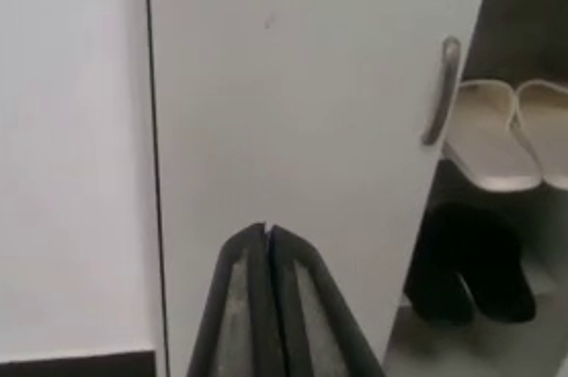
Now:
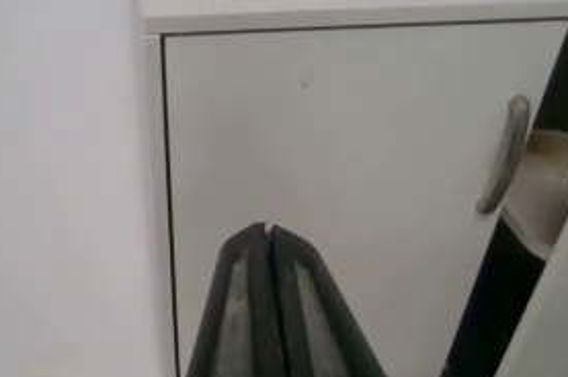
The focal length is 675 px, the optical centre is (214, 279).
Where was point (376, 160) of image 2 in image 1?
[331, 94]
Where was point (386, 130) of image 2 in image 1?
[338, 66]
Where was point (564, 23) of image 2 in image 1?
out of view
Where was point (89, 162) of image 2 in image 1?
[84, 122]
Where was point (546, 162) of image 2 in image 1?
[489, 112]
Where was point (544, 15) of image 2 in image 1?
out of view
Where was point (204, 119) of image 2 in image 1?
[183, 53]
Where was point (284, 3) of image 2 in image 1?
out of view
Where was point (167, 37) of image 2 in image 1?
out of view
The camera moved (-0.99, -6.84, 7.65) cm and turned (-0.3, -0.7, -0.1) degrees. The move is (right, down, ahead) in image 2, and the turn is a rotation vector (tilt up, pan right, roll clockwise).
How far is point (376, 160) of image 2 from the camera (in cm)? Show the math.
Same point in image 1: (331, 94)
Lens distortion: small
Without the rotation = (331, 94) rotated by (0.3, 0.7, 0.1) degrees = (340, 90)
Shift in y = 90 − 160 = -70 px
Pixels from centre = 90 − 279 = -189 px
Depth = (focal length × move down − pixels from centre × move ahead) ÷ shift = (675 × (-6.84) − (-189) × 7.65) ÷ (-70) = (-4617 − (-1445.85)) ÷ (-70) = -3171.15 ÷ (-70) = 45.3 cm
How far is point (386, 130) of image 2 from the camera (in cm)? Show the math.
Same point in image 1: (338, 66)
Lens distortion: small
Without the rotation = (338, 66) rotated by (0.3, 0.7, 0.1) degrees = (347, 62)
Shift in y = 62 − 130 = -68 px
Pixels from centre = 62 − 279 = -217 px
Depth = (focal length × move down − pixels from centre × move ahead) ÷ shift = (675 × (-6.84) − (-217) × 7.65) ÷ (-68) = (-4617 − (-1660.05)) ÷ (-68) = -2956.95 ÷ (-68) = 43.5 cm
